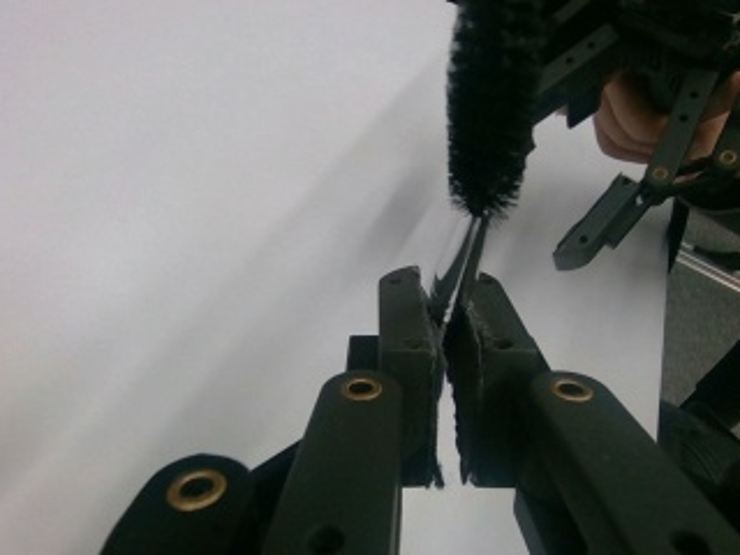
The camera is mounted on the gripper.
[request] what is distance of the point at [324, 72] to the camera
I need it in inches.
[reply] 14.9
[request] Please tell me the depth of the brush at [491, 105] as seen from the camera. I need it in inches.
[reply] 2.7
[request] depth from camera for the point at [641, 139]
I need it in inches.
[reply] 9.7
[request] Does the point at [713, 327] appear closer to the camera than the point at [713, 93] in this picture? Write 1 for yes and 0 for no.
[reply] 0
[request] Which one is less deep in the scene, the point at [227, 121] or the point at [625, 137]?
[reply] point at [625, 137]
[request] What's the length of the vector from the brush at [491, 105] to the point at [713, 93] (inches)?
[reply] 6.9
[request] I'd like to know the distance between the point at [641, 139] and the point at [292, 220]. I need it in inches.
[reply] 7.5
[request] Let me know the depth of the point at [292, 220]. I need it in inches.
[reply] 11.4
